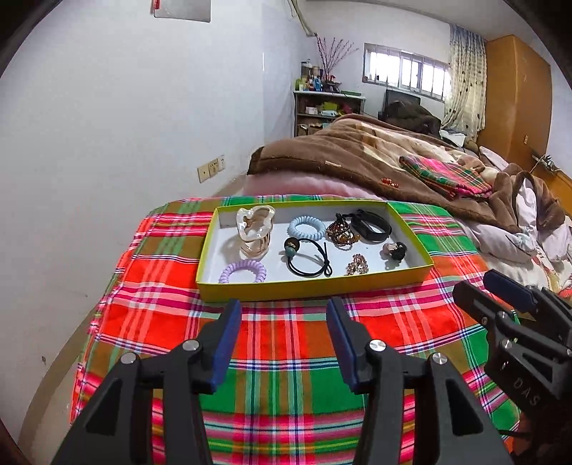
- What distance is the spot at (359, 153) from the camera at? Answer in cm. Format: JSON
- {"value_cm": 62.0}
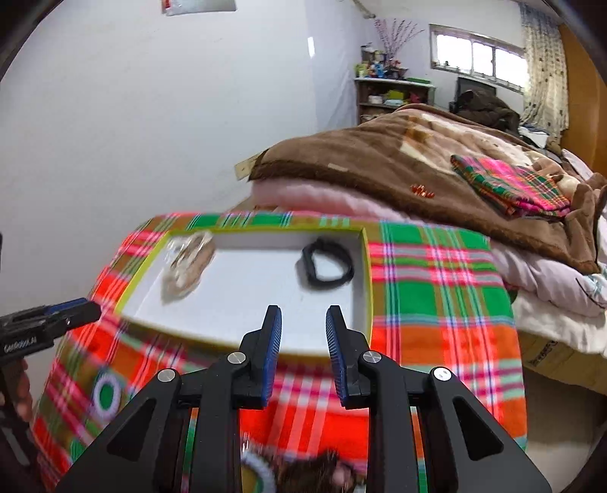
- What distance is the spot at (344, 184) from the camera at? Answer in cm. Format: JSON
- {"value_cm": 41.4}
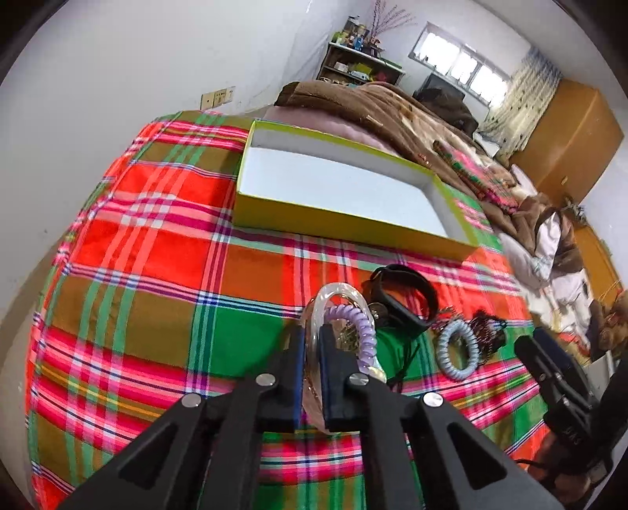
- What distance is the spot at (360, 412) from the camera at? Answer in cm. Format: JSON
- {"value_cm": 6.6}
